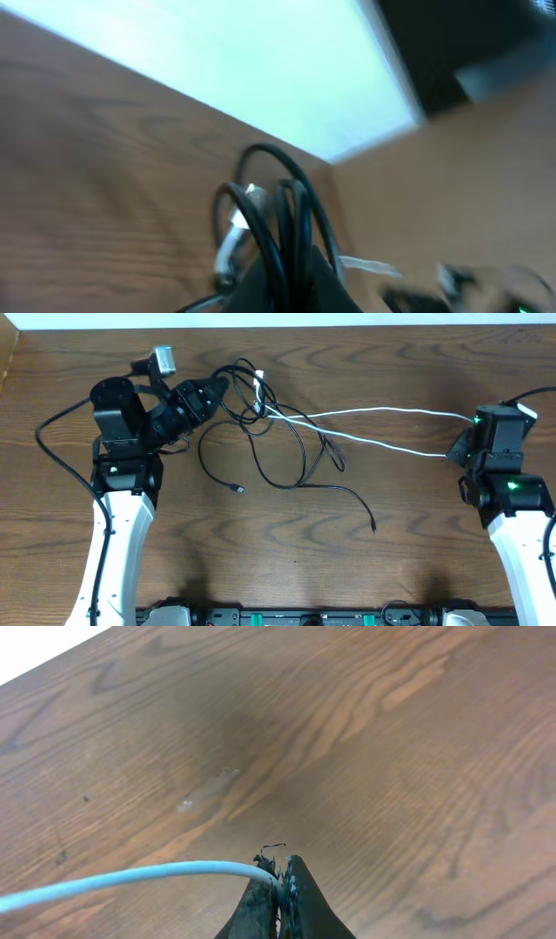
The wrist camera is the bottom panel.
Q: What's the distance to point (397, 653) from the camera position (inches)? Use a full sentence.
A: In camera coordinates, point (397, 653) has a depth of 14.3 inches.
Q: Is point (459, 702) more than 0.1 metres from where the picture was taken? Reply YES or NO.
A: YES
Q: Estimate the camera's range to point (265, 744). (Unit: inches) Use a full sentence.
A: Point (265, 744) lies at roughly 13.1 inches from the camera.
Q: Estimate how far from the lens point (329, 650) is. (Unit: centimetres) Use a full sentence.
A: Point (329, 650) sits 37.2 centimetres from the camera.
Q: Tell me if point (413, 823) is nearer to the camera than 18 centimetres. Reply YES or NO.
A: NO
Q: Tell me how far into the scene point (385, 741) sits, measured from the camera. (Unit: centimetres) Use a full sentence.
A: Point (385, 741) has a depth from the camera of 32.4 centimetres.
